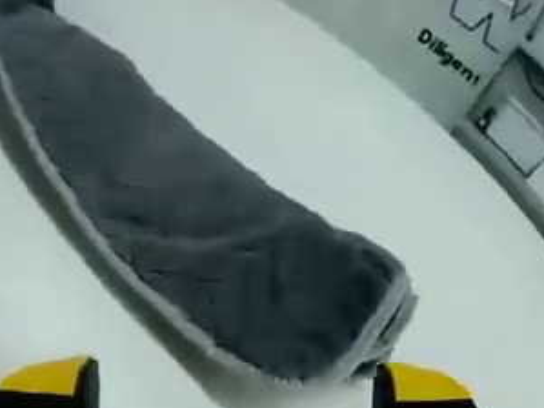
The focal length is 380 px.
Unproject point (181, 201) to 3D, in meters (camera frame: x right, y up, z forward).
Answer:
(-0.046, 0.001, 0.191)

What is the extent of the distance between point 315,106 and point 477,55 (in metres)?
2.30

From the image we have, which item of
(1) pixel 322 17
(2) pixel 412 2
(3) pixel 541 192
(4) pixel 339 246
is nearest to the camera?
(4) pixel 339 246

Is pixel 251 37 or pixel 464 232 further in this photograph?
pixel 251 37

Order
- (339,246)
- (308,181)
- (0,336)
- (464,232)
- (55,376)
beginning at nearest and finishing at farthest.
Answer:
(55,376), (0,336), (339,246), (308,181), (464,232)

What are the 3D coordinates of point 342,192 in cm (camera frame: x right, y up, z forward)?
(6.4, 1.0, 34.0)

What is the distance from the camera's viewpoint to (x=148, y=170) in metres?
0.19

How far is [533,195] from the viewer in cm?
177.7

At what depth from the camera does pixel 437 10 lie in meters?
2.19

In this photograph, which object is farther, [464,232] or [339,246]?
[464,232]

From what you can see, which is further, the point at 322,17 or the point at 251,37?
the point at 322,17

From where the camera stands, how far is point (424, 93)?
7.942 feet

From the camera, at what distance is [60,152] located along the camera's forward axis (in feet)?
0.56

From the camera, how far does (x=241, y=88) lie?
1.267 feet

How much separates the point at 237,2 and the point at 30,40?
607 mm

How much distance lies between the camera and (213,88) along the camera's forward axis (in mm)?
353

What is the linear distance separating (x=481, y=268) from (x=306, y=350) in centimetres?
34.8

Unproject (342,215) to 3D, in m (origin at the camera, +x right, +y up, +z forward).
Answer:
(0.058, -0.010, 0.310)

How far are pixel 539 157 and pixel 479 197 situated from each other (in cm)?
165.0

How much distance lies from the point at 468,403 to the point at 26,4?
0.34 metres

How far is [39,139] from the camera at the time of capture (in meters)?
0.17

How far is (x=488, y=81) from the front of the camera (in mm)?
2153

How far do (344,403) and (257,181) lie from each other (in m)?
0.14
